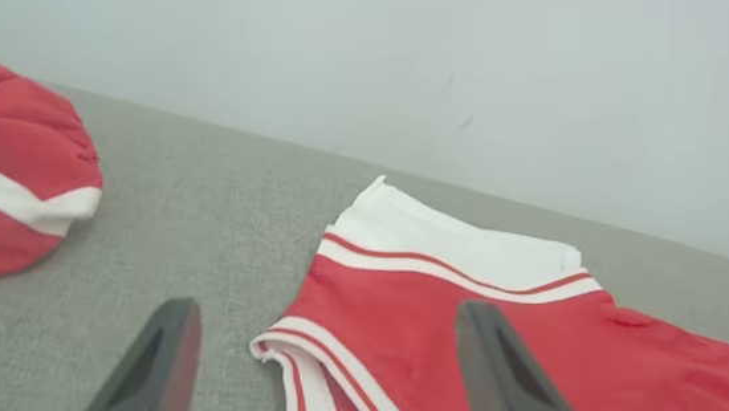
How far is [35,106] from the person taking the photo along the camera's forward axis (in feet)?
0.952

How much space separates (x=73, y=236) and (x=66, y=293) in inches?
1.52

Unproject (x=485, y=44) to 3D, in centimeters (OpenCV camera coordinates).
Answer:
(11.1, -14.9, 64.4)

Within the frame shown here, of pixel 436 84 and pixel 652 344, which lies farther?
pixel 436 84

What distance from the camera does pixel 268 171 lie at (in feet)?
1.316

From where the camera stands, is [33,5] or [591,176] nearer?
[33,5]

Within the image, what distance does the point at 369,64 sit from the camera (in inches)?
25.06

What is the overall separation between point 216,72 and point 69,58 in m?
0.135

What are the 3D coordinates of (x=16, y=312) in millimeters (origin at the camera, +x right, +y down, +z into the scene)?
(-132, 39, 228)

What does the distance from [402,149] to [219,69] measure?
0.649 ft

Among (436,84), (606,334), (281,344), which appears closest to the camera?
(281,344)

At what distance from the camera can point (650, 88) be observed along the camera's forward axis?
68.6 centimetres

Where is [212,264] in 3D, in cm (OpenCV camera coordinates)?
(-7.0, 2.7, 29.0)

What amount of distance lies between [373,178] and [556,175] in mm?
330

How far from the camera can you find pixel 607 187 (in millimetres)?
730

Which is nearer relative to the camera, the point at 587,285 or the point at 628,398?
the point at 628,398

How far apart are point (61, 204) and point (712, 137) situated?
2.212 ft

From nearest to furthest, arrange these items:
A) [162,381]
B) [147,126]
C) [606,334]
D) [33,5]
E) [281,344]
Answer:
[162,381] < [281,344] < [606,334] < [147,126] < [33,5]

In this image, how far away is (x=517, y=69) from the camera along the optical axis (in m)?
0.658

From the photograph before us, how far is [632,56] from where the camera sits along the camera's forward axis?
669 mm

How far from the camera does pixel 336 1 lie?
0.608 metres

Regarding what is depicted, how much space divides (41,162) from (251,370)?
0.130 m

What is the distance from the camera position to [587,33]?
0.654 m
